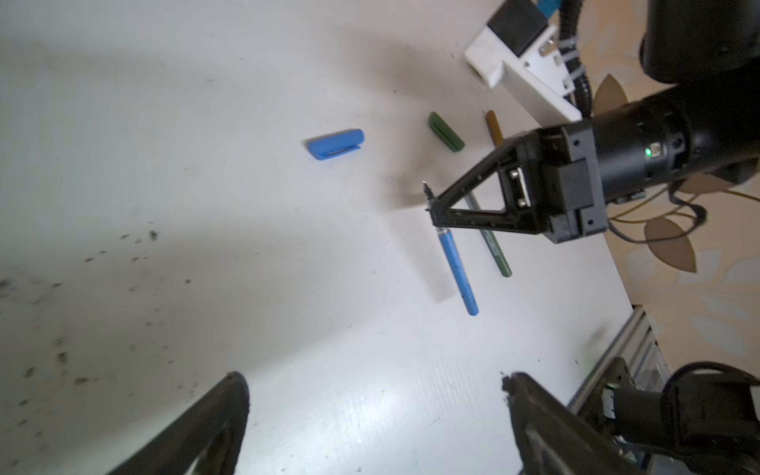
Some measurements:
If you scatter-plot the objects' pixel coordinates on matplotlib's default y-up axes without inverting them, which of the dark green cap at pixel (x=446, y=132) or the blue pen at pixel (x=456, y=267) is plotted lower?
the dark green cap

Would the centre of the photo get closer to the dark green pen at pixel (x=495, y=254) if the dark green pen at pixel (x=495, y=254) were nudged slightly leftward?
yes

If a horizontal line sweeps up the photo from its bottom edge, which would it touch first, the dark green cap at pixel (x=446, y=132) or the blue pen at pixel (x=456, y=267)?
the blue pen

